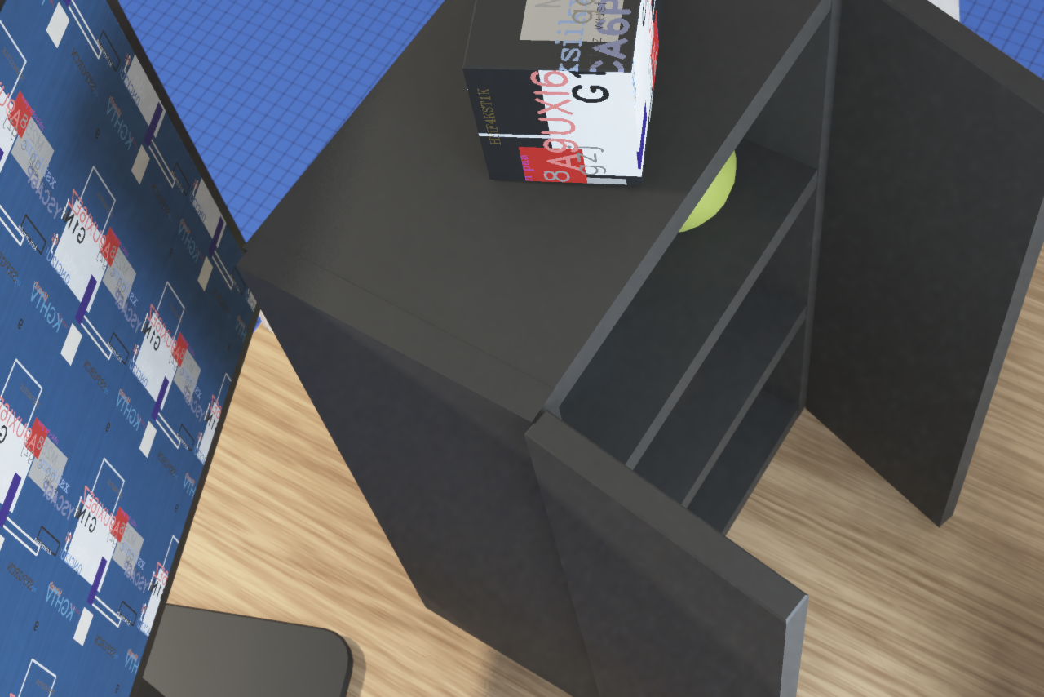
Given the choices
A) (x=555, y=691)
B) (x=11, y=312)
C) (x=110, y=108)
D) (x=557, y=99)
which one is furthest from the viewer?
(x=555, y=691)

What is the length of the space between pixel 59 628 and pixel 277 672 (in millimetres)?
268

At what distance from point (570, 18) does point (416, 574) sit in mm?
478

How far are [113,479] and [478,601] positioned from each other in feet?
0.794

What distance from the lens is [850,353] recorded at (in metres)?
0.950

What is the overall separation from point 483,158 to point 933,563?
0.517 meters

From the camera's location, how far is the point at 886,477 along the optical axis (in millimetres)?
1035

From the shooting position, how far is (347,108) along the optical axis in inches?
86.03

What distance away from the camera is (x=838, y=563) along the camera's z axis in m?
1.018

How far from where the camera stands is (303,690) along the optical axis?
101.2 centimetres

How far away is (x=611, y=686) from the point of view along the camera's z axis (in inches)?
34.14

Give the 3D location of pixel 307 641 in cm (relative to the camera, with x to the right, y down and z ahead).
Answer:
(-15.0, 20.5, 102.9)

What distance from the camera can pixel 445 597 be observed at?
3.182 feet

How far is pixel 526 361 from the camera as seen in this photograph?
605mm

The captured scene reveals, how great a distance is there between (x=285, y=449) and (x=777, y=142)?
0.482 meters

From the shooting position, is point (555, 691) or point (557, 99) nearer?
point (557, 99)

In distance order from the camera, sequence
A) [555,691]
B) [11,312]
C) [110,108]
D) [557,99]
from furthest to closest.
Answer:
[555,691]
[110,108]
[11,312]
[557,99]

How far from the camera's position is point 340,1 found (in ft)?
7.514

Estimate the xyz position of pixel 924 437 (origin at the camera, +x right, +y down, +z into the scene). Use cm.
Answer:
(25.7, 5.7, 94.2)

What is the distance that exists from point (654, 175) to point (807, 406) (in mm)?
469

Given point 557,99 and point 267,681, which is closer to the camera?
point 557,99

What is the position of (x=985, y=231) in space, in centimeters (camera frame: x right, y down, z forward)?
(22.9, -5.8, 72.9)

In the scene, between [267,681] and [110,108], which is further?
[267,681]
